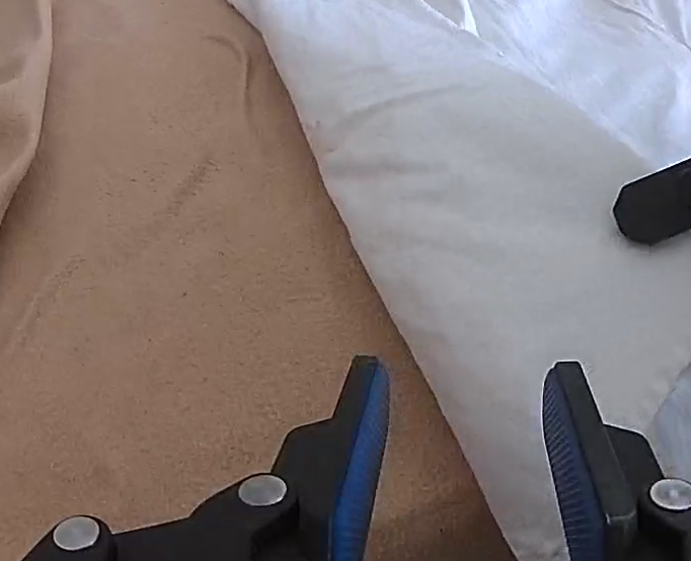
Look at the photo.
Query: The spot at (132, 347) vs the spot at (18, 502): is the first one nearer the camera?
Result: Nope
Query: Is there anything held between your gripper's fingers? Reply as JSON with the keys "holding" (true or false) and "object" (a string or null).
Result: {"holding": false, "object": null}
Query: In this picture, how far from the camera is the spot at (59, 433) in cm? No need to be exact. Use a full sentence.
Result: The distance between the lens and the spot at (59, 433) is 19 centimetres.
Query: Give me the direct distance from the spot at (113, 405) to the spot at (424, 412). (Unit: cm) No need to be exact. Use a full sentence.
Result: The vector from the spot at (113, 405) to the spot at (424, 412) has a length of 10 centimetres.
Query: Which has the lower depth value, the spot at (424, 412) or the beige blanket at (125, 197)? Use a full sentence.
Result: Of the spot at (424, 412) and the beige blanket at (125, 197), the shallower in depth is the spot at (424, 412).
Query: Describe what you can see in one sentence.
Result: A black gripper with blue pads on its fingers is open above a tan fabric and a white cloth, with another dark object poking in from the right.
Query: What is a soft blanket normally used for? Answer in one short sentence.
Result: It is used to keep someone warm, for example in bed.
